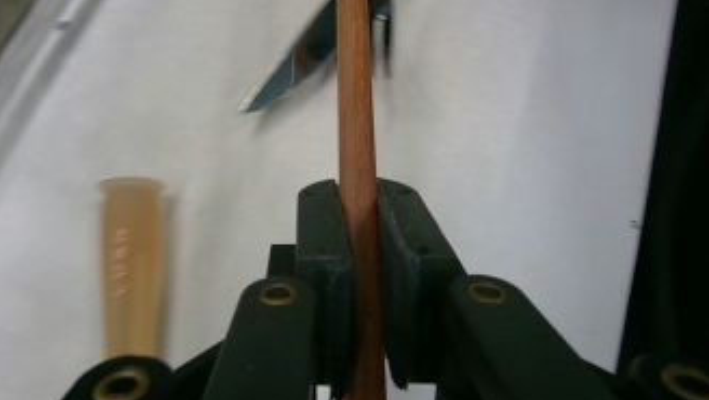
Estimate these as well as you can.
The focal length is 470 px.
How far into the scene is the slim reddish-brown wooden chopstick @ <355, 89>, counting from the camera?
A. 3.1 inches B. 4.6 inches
B. 4.6 inches
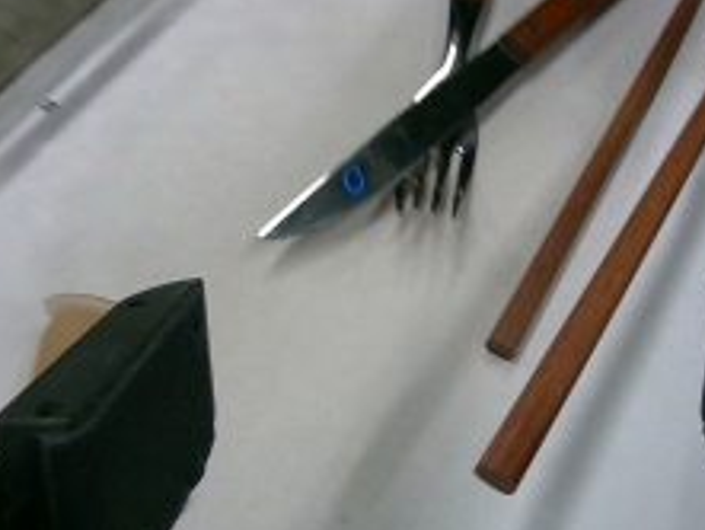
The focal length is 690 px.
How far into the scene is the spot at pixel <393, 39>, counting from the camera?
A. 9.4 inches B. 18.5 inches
A. 9.4 inches
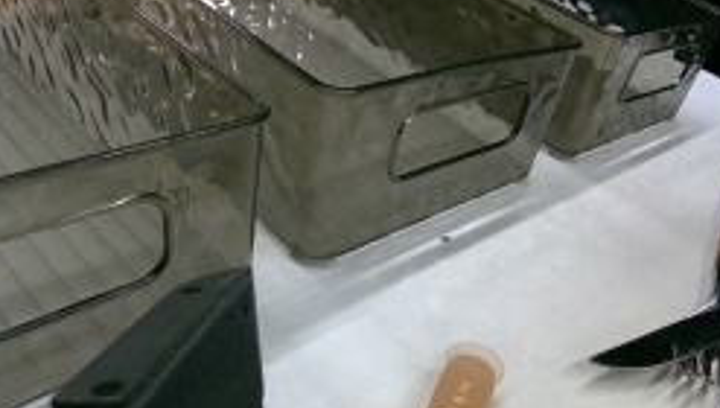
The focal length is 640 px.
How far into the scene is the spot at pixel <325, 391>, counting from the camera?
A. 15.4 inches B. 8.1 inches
B. 8.1 inches
